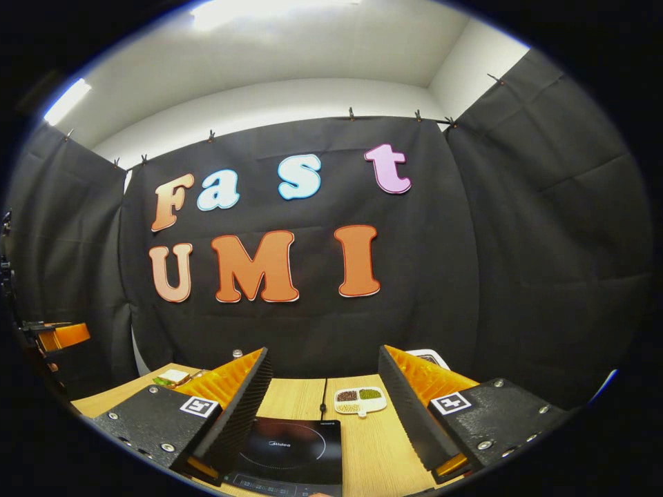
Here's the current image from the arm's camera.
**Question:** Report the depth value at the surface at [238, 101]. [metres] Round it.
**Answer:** 1.08 m.

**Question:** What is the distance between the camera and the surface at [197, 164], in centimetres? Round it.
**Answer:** 95 cm.

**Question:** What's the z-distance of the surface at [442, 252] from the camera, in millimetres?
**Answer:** 884 mm.

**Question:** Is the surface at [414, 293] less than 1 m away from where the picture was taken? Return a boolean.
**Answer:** True

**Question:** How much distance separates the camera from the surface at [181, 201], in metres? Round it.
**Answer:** 0.91 m.

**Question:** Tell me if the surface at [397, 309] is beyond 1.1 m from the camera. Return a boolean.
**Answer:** False

